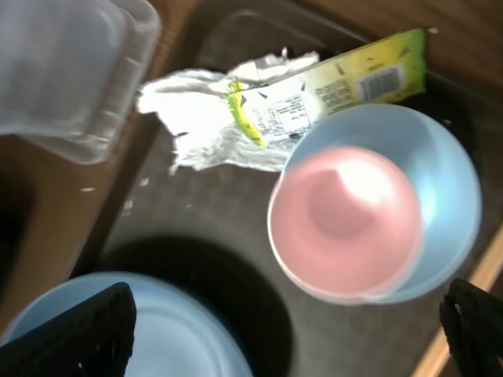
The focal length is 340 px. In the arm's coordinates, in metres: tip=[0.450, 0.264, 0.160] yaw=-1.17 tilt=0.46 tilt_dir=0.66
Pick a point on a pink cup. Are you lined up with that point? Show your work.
Pink cup: at (344, 219)
Spot straight below the gripper: (302, 257)
Offset right in the image ≈ 0.021 m
Offset up in the image ≈ 0.019 m
Image right, in the arm's axes = (cos(yaw), sin(yaw)) = (cos(-1.17), sin(-1.17)) = (0.390, -0.921)
Image up, in the arm's axes = (-sin(yaw), cos(yaw)) = (0.921, 0.390)
Move = offset right * image right + offset up * image up = 0.021 * (0.390, -0.921) + 0.019 * (0.921, 0.390) = (0.026, -0.012) m
New position = tip + move = (0.450, 0.264) + (0.026, -0.012) = (0.476, 0.252) m
Distance to move = sqrt(0.026^2 + (-0.012)^2) = 0.029 m
Lined up (within 0.02 m)? 0.029 >= 0.02, so no
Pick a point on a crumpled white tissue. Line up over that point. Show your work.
Crumpled white tissue: at (202, 115)
Spot straight below the gripper: (302, 257)
Offset right in the image ≈ -0.077 m
Offset up in the image ≈ 0.088 m
Image right, in the arm's axes = (cos(yaw), sin(yaw)) = (cos(-1.17), sin(-1.17)) = (0.390, -0.921)
Image up, in the arm's axes = (-sin(yaw), cos(yaw)) = (0.921, 0.390)
Move = offset right * image right + offset up * image up = -0.077 * (0.390, -0.921) + 0.088 * (0.921, 0.390) = (0.051, 0.105) m
New position = tip + move = (0.450, 0.264) + (0.051, 0.105) = (0.501, 0.369) m
Distance to move = sqrt(0.051^2 + 0.105^2) = 0.117 m
Lined up before moving (within 0.02 m)? 0.117 >= 0.02, so no
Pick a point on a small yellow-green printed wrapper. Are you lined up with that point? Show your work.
Small yellow-green printed wrapper: at (349, 78)
Spot straight below the gripper: (302, 257)
Offset right in the image ≈ 0.026 m
Offset up in the image ≈ 0.107 m
Image right, in the arm's axes = (cos(yaw), sin(yaw)) = (cos(-1.17), sin(-1.17)) = (0.390, -0.921)
Image up, in the arm's axes = (-sin(yaw), cos(yaw)) = (0.921, 0.390)
Move = offset right * image right + offset up * image up = 0.026 * (0.390, -0.921) + 0.107 * (0.921, 0.390) = (0.109, 0.018) m
New position = tip + move = (0.450, 0.264) + (0.109, 0.018) = (0.559, 0.282) m
Distance to move = sqrt(0.109^2 + 0.018^2) = 0.110 m
Lined up (within 0.02 m)? 0.110 >= 0.02, so no
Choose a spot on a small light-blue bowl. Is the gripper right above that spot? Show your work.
Small light-blue bowl: at (443, 189)
Spot straight below the gripper: (302, 257)
Offset right in the image ≈ 0.088 m
Offset up in the image ≈ 0.036 m
Image right, in the arm's axes = (cos(yaw), sin(yaw)) = (cos(-1.17), sin(-1.17)) = (0.390, -0.921)
Image up, in the arm's axes = (-sin(yaw), cos(yaw)) = (0.921, 0.390)
Move = offset right * image right + offset up * image up = 0.088 * (0.390, -0.921) + 0.036 * (0.921, 0.390) = (0.067, -0.067) m
New position = tip + move = (0.450, 0.264) + (0.067, -0.067) = (0.517, 0.197) m
Distance to move = sqrt(0.067^2 + (-0.067)^2) = 0.095 m
Lined up (within 0.02 m)? 0.095 >= 0.02, so no
